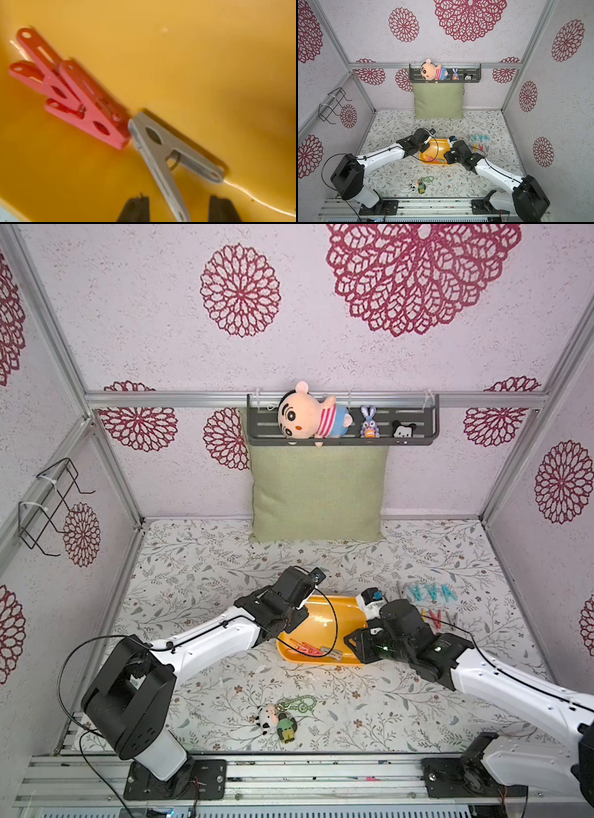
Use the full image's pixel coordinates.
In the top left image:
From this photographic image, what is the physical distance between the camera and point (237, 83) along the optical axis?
14.3cm

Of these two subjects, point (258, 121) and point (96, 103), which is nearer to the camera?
point (258, 121)

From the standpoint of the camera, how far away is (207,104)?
15.5 cm

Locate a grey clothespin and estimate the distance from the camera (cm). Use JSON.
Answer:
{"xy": [164, 154], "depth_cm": 16.9}

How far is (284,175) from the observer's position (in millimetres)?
153

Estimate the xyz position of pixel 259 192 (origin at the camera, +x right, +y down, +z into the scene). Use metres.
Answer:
(0.057, 0.036, 0.162)

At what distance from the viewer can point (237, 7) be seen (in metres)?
0.126

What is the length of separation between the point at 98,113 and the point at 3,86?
0.064m

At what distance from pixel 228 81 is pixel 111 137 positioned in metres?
0.073

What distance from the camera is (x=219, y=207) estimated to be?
9.4 centimetres

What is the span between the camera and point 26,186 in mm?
169

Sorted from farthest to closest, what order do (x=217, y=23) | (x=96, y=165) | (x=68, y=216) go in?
1. (x=96, y=165)
2. (x=68, y=216)
3. (x=217, y=23)

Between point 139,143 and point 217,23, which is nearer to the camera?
point 217,23

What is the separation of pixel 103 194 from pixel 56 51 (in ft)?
0.256

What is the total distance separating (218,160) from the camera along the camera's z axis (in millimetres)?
167

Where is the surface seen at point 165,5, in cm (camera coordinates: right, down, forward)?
(0.8, -4.7, 14.0)

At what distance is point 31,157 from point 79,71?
4.8cm

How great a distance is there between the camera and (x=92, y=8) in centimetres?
16.0
